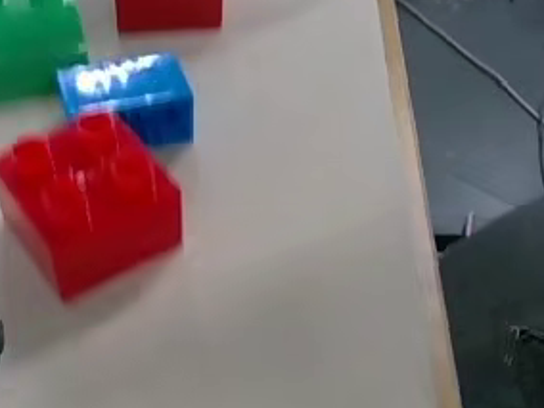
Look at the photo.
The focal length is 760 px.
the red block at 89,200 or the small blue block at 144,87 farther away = small blue block
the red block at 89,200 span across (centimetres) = 3.7
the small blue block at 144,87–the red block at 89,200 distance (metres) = 0.047
